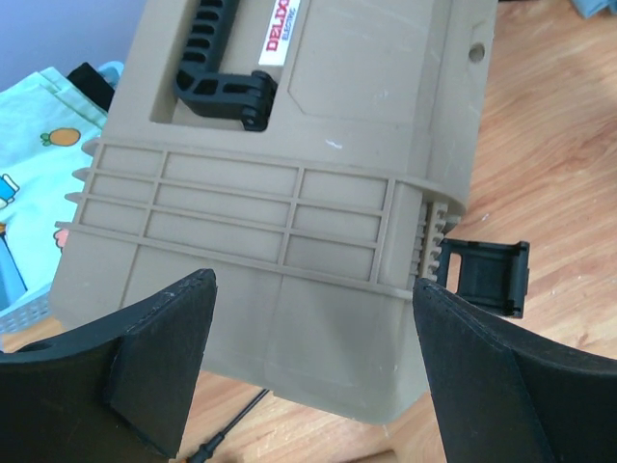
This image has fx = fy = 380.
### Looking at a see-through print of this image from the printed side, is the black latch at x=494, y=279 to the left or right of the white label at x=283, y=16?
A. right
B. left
A.

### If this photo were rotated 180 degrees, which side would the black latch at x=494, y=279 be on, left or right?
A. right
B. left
B.

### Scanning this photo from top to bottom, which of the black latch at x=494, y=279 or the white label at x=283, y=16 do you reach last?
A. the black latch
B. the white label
A.

